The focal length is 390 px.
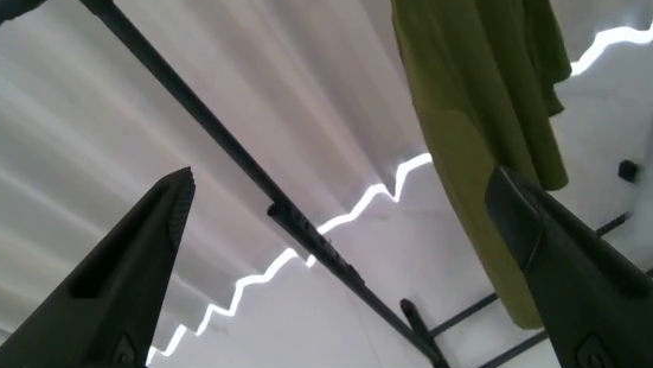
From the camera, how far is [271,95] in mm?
1141

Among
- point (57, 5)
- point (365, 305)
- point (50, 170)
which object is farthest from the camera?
point (365, 305)

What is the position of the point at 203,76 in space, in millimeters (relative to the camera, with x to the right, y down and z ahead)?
(-343, -296, 1042)

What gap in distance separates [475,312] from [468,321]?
0.100 feet

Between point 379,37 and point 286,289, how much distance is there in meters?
0.94

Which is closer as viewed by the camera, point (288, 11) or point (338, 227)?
point (288, 11)

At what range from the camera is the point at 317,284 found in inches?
54.88

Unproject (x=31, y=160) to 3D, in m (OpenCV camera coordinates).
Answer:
(-0.782, -0.061, 0.963)

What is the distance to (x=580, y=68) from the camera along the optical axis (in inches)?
55.53

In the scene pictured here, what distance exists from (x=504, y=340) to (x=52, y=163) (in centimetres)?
128.2

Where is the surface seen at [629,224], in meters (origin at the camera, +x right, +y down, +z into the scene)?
(0.784, 0.106, 1.018)

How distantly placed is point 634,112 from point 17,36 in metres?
1.67

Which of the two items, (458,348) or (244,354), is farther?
(244,354)

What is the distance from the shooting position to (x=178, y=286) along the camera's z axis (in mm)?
1375

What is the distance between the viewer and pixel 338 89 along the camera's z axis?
1.18 m

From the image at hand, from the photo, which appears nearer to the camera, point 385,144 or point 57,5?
point 57,5

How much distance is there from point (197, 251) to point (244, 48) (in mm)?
726

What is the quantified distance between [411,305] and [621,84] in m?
1.00

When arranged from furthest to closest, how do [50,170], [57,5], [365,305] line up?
[365,305] > [50,170] > [57,5]

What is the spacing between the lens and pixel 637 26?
140.2 cm

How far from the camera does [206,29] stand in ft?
3.20

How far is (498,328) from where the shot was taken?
3.342 feet

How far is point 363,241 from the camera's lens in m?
1.42
